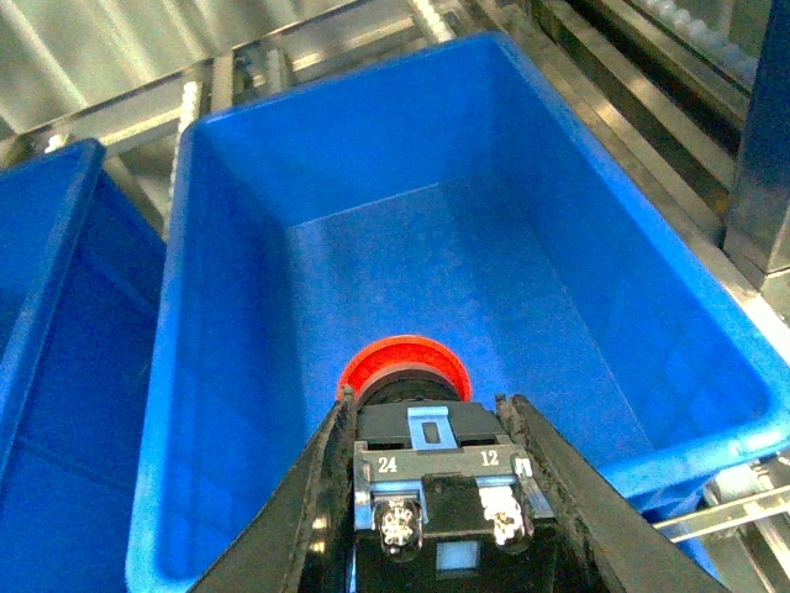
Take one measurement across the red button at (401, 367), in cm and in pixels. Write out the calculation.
Actual size ≈ 3.0 cm
Endpoints: (345, 369), (465, 366)
Size in the image = √((465 − 345)² + (369 − 366)²) = 120 px
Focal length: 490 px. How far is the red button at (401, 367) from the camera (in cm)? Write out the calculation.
Depth = focal length × actual size / size in the image = 490 × 3.0 / 120 = 12.2 cm
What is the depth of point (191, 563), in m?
0.261
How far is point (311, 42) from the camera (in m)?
1.005
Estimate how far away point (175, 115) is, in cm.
94.5
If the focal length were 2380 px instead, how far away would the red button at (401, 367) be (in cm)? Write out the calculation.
Depth = focal length × actual size / size in the image = 2380 × 3.0 / 120 = 59.5 cm
